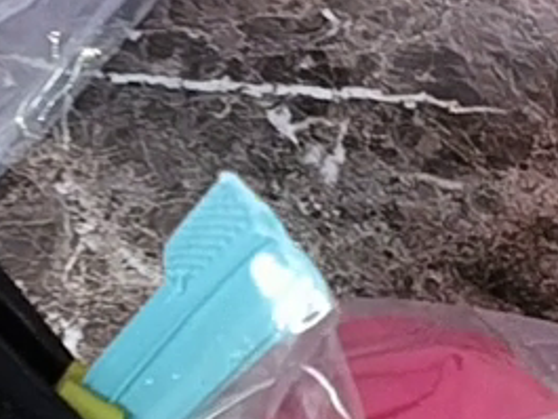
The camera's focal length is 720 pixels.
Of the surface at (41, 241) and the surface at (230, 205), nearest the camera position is the surface at (230, 205).
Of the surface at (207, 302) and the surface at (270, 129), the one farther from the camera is the surface at (270, 129).
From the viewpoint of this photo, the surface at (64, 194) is 11.9in away.
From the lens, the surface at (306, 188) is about 10.7in away.
